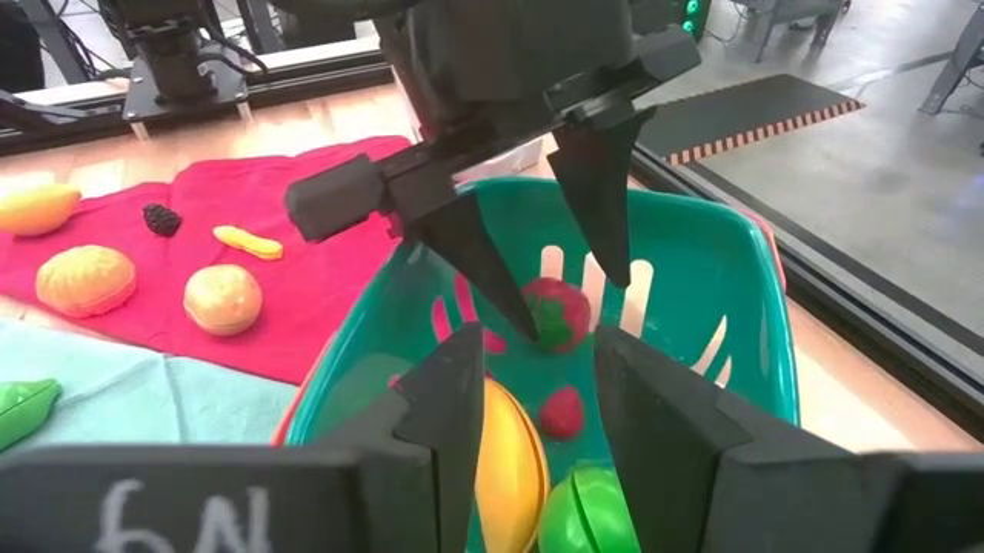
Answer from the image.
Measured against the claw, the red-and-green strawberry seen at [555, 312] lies right.
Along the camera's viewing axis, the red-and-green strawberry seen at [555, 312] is twenty-nine centimetres out.
